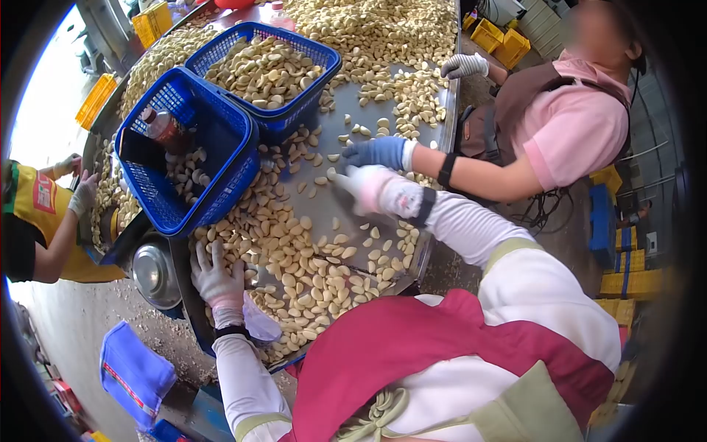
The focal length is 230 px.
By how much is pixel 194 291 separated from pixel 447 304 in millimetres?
500

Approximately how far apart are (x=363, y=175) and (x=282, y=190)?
0.615ft

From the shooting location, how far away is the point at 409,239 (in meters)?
0.514

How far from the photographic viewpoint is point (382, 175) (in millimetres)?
378

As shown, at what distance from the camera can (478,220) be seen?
302 millimetres

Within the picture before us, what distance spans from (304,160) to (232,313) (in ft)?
1.215

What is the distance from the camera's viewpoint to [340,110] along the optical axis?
553 millimetres

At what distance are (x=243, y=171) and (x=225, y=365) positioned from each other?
0.348 metres

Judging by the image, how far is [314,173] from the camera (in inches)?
19.86

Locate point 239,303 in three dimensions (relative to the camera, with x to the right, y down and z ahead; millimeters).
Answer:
(-226, 178, 414)

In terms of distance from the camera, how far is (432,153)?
39.9cm

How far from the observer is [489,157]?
0.440 meters

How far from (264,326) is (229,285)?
0.925 metres

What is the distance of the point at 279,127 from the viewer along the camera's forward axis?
0.412 meters

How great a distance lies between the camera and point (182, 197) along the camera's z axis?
0.408 meters

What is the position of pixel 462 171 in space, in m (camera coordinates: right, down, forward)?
(0.217, -0.088, 0.375)

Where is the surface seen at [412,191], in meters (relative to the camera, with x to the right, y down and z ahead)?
(0.103, -0.043, 0.342)

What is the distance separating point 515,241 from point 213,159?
612 mm
